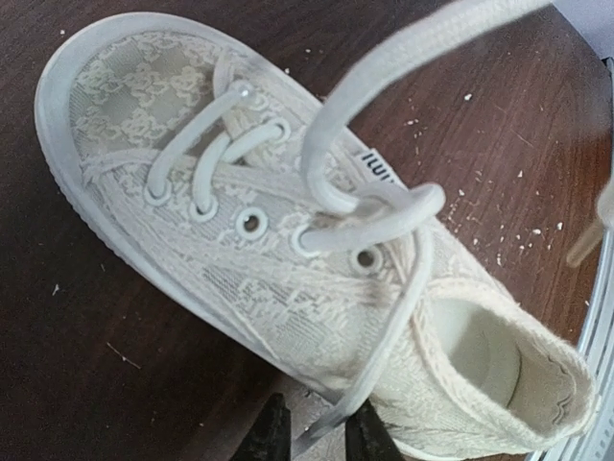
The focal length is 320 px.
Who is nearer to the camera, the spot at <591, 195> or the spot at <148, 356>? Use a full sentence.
Looking at the spot at <591, 195> and the spot at <148, 356>, the camera sits closer to the spot at <148, 356>.
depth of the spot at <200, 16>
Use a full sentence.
The camera is separated from the spot at <200, 16> by 15.4 cm.
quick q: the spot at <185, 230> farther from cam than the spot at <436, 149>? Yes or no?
No.
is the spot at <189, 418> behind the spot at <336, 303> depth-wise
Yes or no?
Yes.
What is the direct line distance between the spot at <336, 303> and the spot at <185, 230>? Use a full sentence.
In the real scene, the spot at <336, 303> and the spot at <185, 230> are separated by 4.5 cm, point to point.
